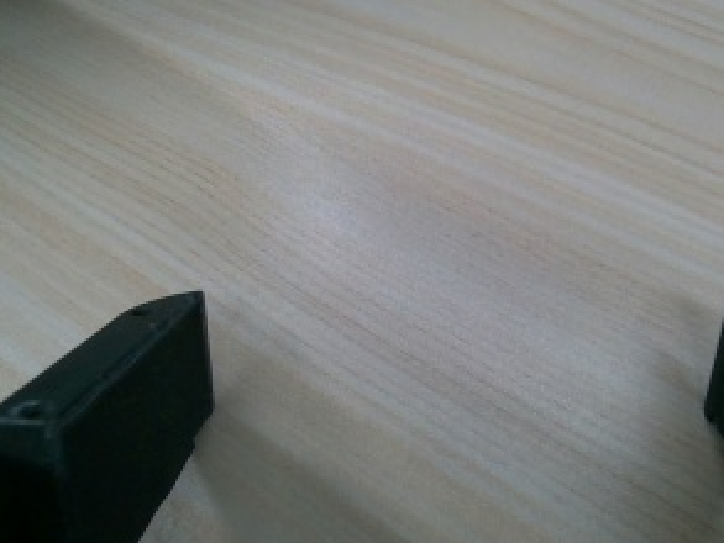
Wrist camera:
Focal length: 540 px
Measured from the camera, the point at <186, 406> is 7.8 centimeters away.
The point at <132, 408> lies at roughly 6.3 centimeters from the camera.
In this image, the depth of the point at <463, 208> is roughly 11.9 centimeters.
The z-distance from the camera to the point at <33, 245> is 12.1 centimeters.
The range from the camera to the point at <114, 290> is 11.5 centimeters.
